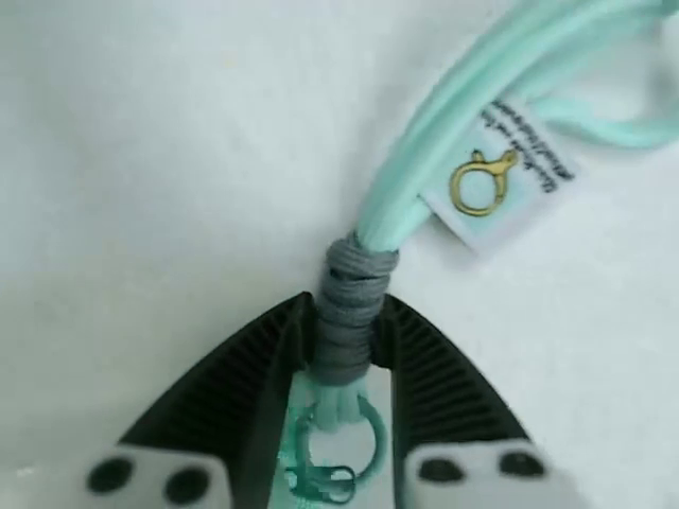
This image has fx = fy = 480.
- distance from camera to point (348,343): 0.132 m
- distance from camera to point (131,376): 0.153 m
- distance from camera to point (307,142): 0.133 m
- distance from camera to point (16,350): 0.152 m
- distance from camera to point (131,180): 0.139 m
